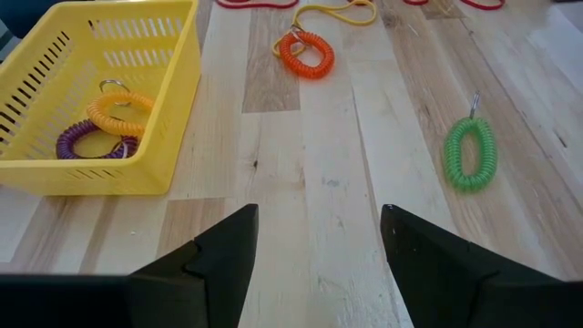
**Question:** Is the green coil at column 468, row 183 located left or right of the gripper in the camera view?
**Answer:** Right

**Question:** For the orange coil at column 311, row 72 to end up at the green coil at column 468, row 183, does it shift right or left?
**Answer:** Right

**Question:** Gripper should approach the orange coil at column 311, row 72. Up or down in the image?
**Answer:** Up

